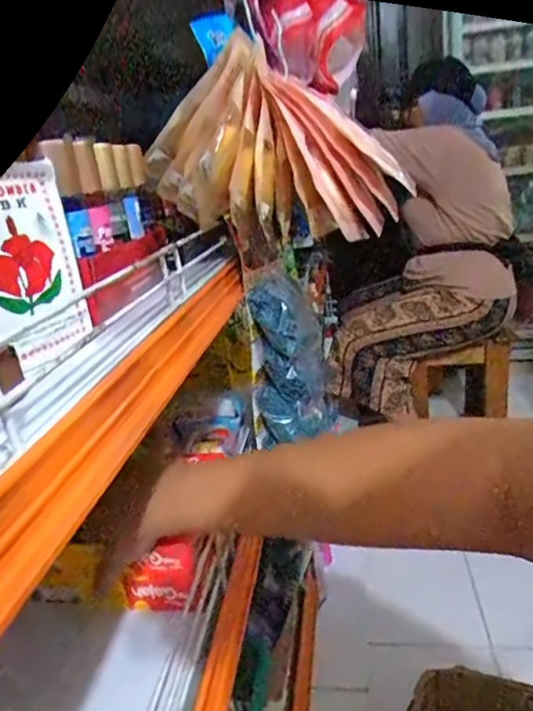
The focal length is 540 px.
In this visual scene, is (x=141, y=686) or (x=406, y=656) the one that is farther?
(x=406, y=656)

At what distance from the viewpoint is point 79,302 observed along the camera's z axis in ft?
1.047

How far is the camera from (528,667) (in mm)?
1072

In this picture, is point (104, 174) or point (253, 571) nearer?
point (104, 174)

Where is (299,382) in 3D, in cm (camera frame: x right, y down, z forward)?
(3.4, 2.9, 57.1)

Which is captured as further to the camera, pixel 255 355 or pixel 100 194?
pixel 255 355

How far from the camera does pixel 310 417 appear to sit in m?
0.575

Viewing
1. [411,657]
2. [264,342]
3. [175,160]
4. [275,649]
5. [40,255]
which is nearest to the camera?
[40,255]

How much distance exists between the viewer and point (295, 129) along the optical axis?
46.2cm

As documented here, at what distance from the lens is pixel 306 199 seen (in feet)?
1.591

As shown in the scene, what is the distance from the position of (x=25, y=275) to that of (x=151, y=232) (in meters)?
0.225

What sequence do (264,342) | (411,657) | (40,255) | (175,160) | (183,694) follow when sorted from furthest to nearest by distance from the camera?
1. (411,657)
2. (264,342)
3. (175,160)
4. (183,694)
5. (40,255)

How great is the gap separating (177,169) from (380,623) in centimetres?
103.3

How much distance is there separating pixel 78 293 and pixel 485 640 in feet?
3.741

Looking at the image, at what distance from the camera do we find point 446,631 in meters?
1.116

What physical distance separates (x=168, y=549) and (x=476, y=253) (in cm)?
145.1

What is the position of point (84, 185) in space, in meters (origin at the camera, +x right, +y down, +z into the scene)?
(-0.129, -0.120, 0.383)

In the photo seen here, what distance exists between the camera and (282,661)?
2.152ft

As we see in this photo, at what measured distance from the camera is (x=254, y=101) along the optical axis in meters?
0.462

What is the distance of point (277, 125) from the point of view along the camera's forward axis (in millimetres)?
465

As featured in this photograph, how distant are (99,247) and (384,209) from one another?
0.876 ft

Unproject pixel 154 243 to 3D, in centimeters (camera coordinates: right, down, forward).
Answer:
(-10.4, -10.3, 49.7)

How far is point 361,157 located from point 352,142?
0.015 m
